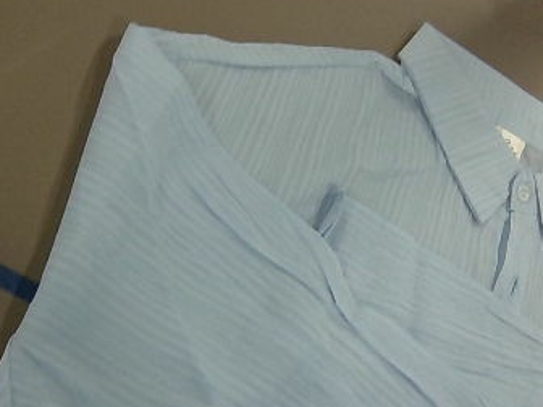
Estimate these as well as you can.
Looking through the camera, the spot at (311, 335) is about 41 centimetres away.
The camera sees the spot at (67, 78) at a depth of 39 centimetres.
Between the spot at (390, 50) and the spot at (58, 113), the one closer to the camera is the spot at (58, 113).
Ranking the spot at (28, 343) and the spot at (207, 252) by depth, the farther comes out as the spot at (207, 252).
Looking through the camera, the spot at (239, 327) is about 39 centimetres away.
